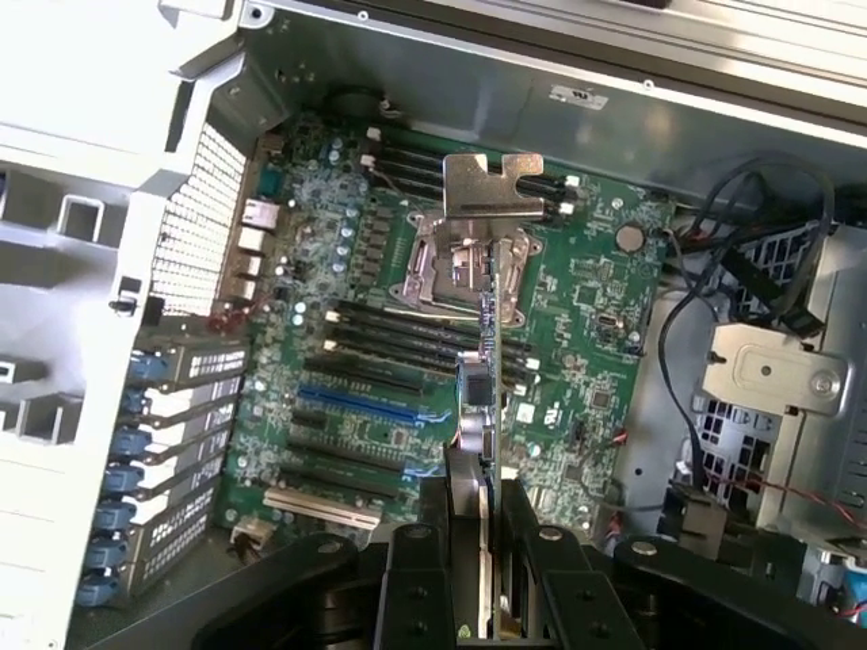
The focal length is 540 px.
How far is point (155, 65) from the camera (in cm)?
41.6
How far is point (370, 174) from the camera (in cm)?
39.0
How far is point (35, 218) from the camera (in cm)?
40.1
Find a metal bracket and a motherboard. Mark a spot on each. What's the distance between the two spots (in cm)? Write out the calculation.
Metal bracket: at (760, 369), depth ≈ 31.8 cm
Motherboard: at (362, 324), depth ≈ 39.3 cm
Gap in the image plane ≈ 25.0 cm
Depth gap = 39.3 - 31.8 = 7.5 cm
Total distance = √(gap in the image plane² + depth gap²) = √(25.0² + 7.5²) = 26.1 cm
